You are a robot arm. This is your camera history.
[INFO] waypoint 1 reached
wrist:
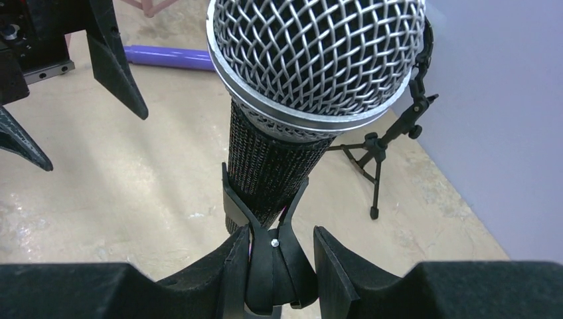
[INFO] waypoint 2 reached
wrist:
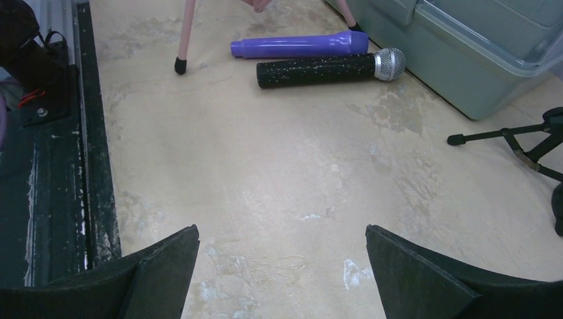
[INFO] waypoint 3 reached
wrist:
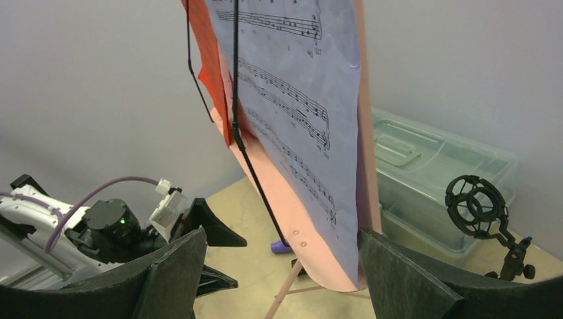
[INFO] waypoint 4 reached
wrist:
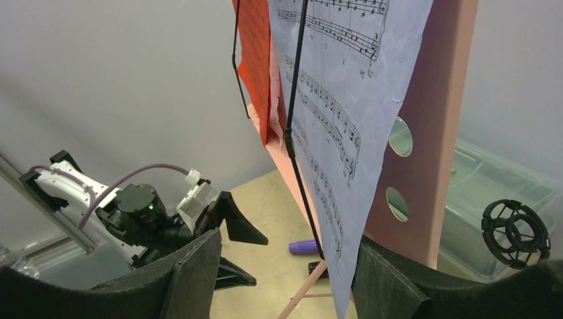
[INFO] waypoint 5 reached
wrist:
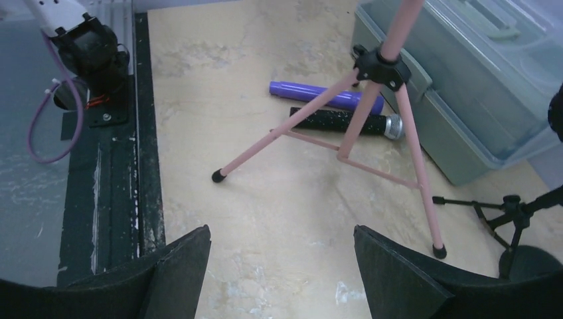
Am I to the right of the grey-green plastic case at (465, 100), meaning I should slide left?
no

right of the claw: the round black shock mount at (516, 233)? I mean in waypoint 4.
yes

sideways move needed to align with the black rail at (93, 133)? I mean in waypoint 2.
30.0 cm to the left

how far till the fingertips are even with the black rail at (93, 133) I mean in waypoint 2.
28.6 cm

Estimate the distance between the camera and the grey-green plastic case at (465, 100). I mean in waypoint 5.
45.2 cm

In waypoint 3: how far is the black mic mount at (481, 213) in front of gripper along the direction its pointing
18.1 cm

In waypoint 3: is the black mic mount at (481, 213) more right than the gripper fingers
yes

